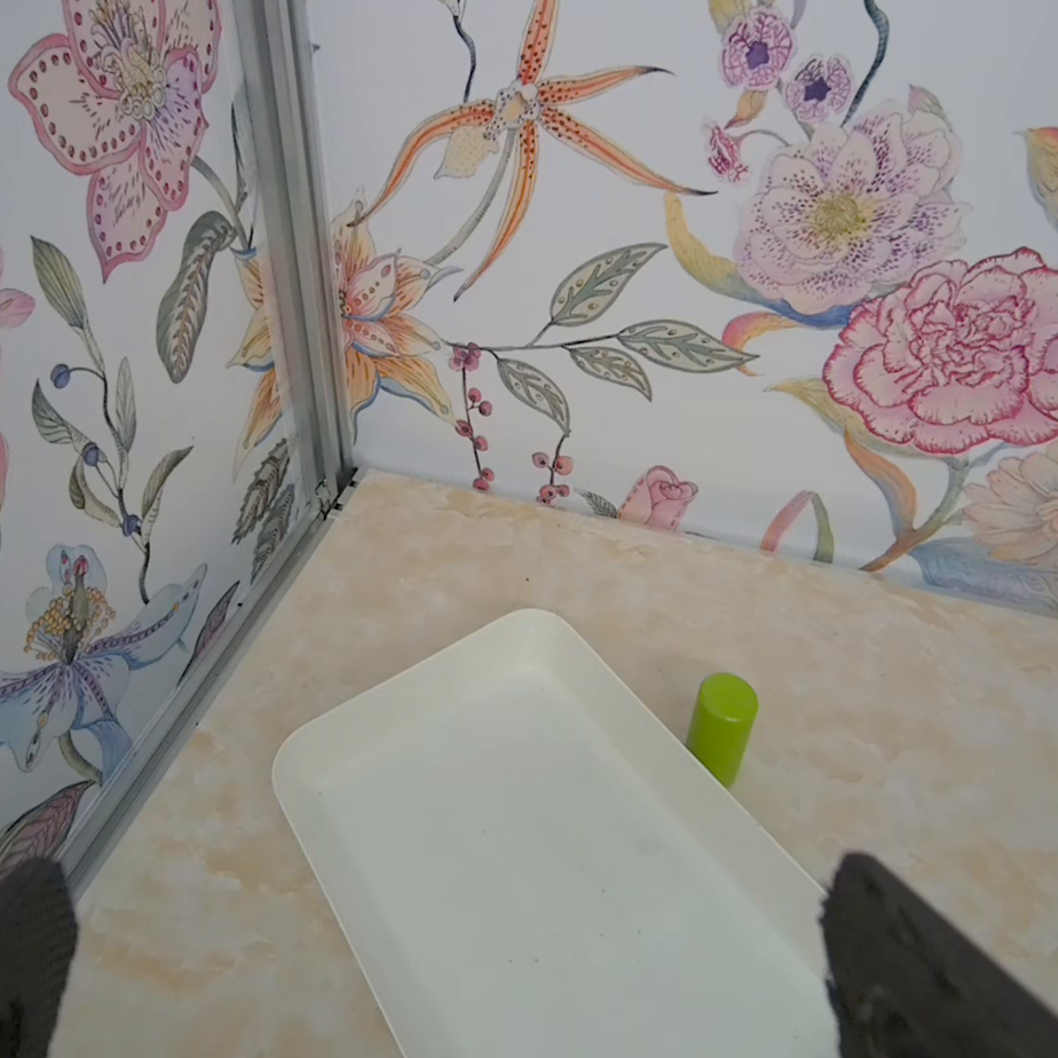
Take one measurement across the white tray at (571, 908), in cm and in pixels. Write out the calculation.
Actual span ≈ 19.1 cm
Edge pixels: (394, 1033), (778, 846)
Span in pixels = √((778 − 394)² + (1033 − 846)²) = 427 px
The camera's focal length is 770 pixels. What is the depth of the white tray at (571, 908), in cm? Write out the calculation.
Distance from the camera = focal length × actual span / span in pixels = 770 × 19.1 / 427 = 34.4 cm
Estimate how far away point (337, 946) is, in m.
0.36
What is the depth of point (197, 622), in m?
0.55
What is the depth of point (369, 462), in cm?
68.2
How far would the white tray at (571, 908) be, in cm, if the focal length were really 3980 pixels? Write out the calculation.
Distance from the camera = focal length × actual span / span in pixels = 3980 × 19.1 / 427 = 178.0 cm
